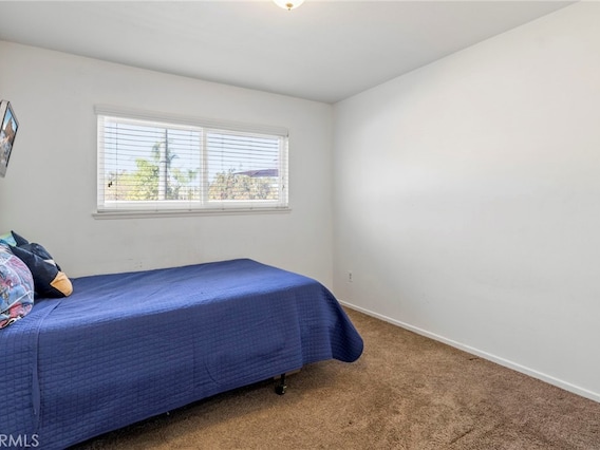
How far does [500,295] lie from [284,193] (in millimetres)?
2279

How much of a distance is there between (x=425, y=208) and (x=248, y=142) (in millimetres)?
1880

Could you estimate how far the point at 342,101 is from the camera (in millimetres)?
3971

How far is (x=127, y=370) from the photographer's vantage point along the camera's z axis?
166 centimetres

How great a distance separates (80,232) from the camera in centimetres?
282

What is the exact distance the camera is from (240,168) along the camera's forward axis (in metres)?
3.59

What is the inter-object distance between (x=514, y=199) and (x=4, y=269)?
300cm

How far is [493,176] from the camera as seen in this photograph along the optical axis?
2.56 metres

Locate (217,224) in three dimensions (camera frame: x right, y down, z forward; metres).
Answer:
(-0.82, -0.01, 3.43)

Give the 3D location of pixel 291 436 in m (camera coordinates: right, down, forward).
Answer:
(-0.04, 1.06, 1.75)

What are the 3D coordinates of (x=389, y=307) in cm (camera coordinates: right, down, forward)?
(89, 82, 345)

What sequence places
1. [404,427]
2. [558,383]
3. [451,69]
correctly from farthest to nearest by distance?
1. [451,69]
2. [558,383]
3. [404,427]

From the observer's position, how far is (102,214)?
9.43 feet

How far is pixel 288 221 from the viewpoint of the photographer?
3868mm

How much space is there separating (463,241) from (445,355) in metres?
0.90

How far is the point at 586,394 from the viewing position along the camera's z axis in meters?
2.10

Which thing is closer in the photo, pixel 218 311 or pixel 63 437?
pixel 63 437

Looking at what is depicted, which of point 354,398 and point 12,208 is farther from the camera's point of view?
point 12,208

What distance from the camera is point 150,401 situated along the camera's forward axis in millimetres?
1719

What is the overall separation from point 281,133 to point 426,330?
2433mm

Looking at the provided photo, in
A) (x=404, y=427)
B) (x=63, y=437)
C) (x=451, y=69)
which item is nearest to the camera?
(x=63, y=437)

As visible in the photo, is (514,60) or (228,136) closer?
(514,60)

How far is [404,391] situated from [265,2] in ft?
8.17
